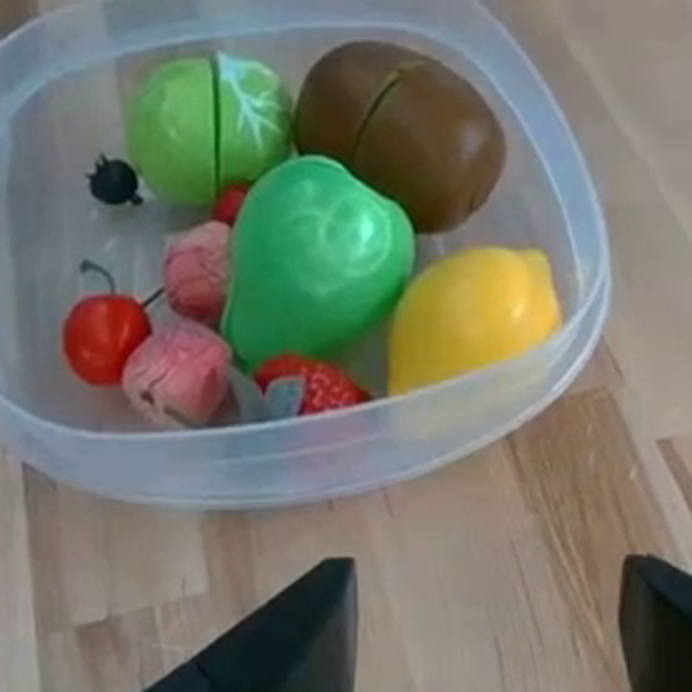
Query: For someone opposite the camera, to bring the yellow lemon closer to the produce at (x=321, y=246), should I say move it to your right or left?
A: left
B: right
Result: B: right
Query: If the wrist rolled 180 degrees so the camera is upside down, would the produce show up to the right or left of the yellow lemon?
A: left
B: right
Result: B: right
